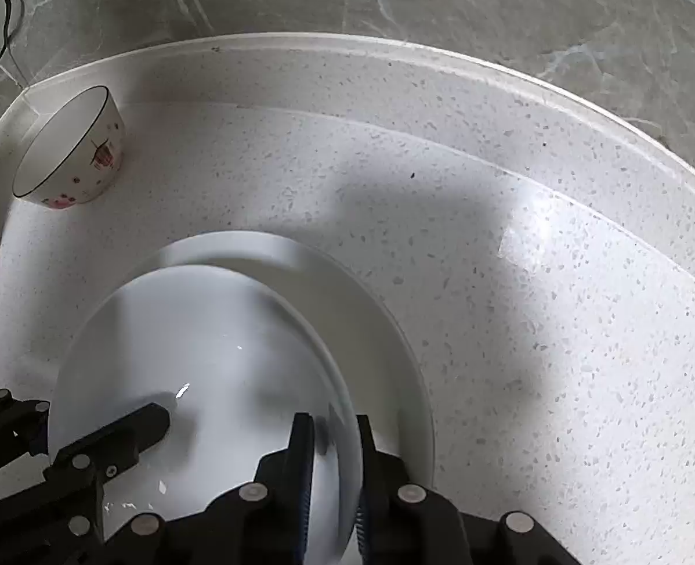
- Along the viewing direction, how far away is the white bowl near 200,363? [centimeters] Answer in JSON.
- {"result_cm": 13.4}
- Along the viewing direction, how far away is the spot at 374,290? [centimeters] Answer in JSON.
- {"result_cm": 17.7}
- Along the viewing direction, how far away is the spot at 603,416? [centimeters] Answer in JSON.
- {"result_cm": 13.6}
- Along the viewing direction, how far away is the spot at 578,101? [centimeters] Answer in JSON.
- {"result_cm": 13.3}
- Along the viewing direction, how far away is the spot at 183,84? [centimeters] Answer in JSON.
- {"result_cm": 24.5}
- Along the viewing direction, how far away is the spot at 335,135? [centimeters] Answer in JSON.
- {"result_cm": 21.8}
